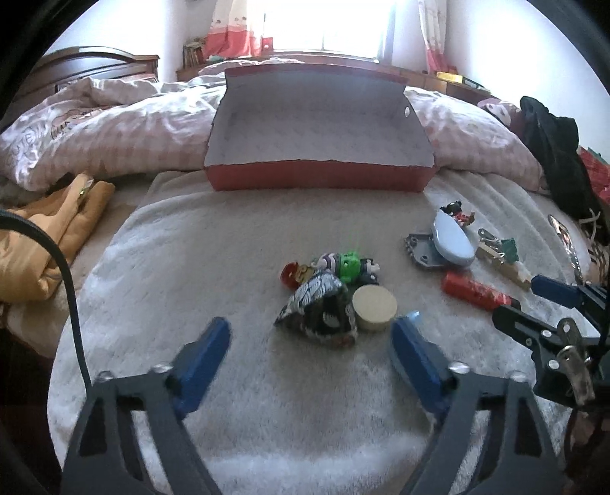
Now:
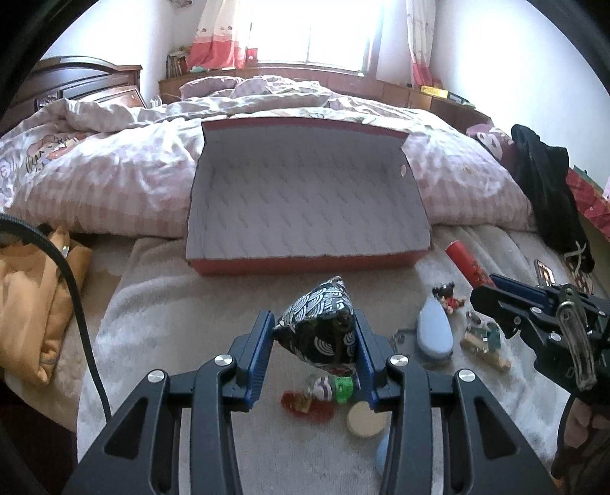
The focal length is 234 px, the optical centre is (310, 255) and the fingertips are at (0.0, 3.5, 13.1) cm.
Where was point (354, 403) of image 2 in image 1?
[361, 285]
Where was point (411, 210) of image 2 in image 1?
[416, 143]
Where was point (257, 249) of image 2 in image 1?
[270, 159]
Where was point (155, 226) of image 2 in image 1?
[178, 158]
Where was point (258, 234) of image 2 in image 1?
[272, 155]
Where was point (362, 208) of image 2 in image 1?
[371, 141]
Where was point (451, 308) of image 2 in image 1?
[461, 221]
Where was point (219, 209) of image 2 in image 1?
[237, 141]
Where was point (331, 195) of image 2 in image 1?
[341, 131]
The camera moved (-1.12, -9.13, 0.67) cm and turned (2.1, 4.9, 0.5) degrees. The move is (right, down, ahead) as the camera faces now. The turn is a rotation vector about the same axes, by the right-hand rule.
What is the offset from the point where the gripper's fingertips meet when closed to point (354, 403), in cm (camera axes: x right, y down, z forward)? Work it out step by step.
Same point in image 1: (361, 285)
Lens distortion: too large to triangulate
Depth ≈ 16.0 cm
Right of the camera ≈ 3.6 cm
Down from the camera ≈ 12.0 cm
Offset = (right, down, depth) - fingertips = (3.6, 12.0, 16.0) - (0.0, 3.5, 13.1) = (3.6, 8.5, 2.9) cm
Between the fingers? no
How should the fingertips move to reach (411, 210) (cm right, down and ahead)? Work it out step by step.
Same point in image 1: (416, 143)
Lens distortion: too large to triangulate
Depth ≈ 30.1 cm
Right of the camera ≈ 14.1 cm
Down from the camera ≈ -6.3 cm
Offset = (right, down, depth) - fingertips = (14.1, -6.3, 30.1) - (0.0, 3.5, 13.1) = (14.1, -9.8, 17.0) cm
Between the fingers? no
